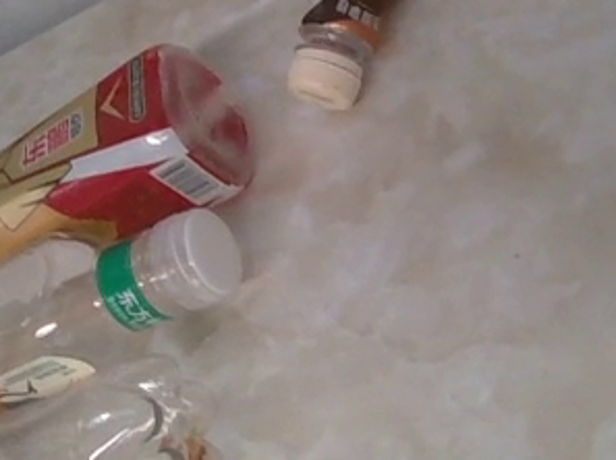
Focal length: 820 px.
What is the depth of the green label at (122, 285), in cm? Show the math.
True span ≈ 3.6 cm
Endpoints: (105, 252), (144, 328)
Span in pixels = √((144 − 105)² + (328 − 252)²) = 85 px
Depth = focal length × true span / span in pixels = 820 × 3.6 / 85 = 34.7 cm
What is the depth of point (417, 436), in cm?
29.5
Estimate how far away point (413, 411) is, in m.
0.300
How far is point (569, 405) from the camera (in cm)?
27.4
